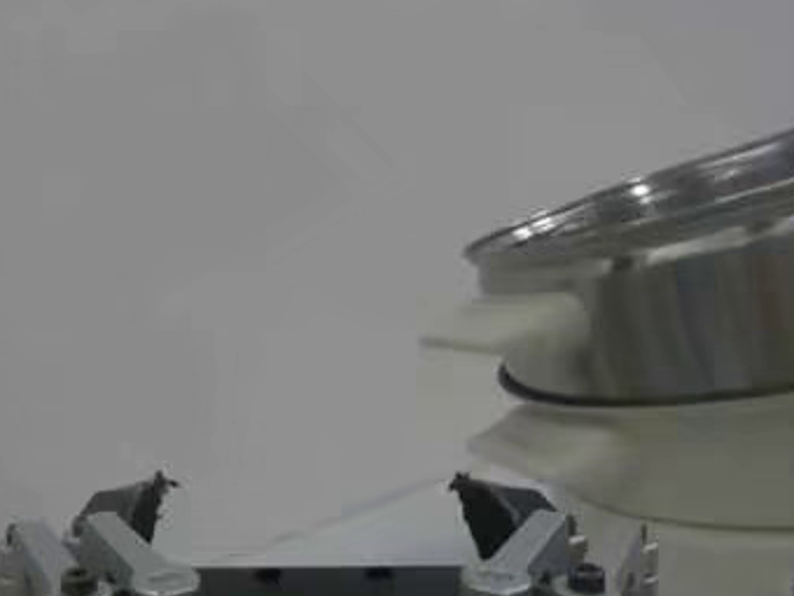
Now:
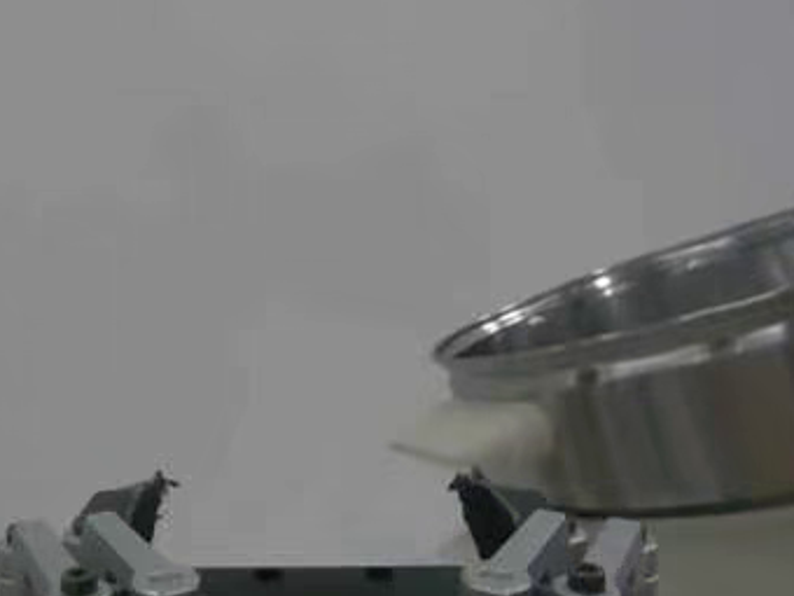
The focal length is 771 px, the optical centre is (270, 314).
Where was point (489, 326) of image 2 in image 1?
[520, 231]
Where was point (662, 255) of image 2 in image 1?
[702, 164]
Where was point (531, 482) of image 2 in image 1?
[560, 374]
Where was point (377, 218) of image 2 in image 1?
[403, 130]
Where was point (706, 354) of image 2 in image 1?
[745, 237]
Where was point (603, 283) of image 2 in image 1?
[640, 192]
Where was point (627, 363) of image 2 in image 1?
[663, 248]
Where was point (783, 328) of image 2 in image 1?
out of view
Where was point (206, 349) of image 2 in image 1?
[229, 261]
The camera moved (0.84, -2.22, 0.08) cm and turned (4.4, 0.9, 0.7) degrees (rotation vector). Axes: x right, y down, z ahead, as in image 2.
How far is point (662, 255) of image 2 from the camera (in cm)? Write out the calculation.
In image 1: (702, 164)
Lens distortion: small
Without the rotation = (702, 164) rotated by (-4.4, -0.9, -0.7) degrees = (680, 221)
Parallax in y = 221 − 255 = -34 px
Pixels from centre = 221 − 314 = -93 px
Depth = (focal length × move down − pixels from centre × move ahead) / parallax = (771 × (-2.22) − (-93) × 0.08) / (-34) = (-1711.62 − (-7.44)) / (-34) = -1704.18 / (-34) = 50.1 cm
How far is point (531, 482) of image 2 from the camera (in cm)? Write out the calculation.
In image 1: (560, 374)
Lens distortion: small
Without the rotation = (560, 374) rotated by (-4.4, -0.9, -0.7) degrees = (550, 430)
Parallax in y = 430 − 482 = -52 px
Pixels from centre = 430 − 314 = 116 px
Depth = (focal length × move down − pixels from centre × move ahead) / parallax = (771 × (-2.22) − 116 × 0.08) / (-52) = (-1711.62 − 9.28) / (-52) = -1720.9 / (-52) = 33.1 cm
